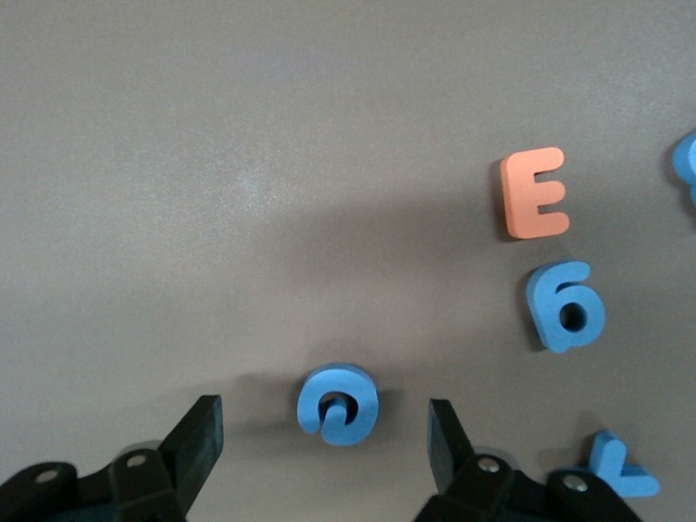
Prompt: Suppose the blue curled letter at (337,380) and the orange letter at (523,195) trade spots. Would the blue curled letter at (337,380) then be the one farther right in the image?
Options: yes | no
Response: yes

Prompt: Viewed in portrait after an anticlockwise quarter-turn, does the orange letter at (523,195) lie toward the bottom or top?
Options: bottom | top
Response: top

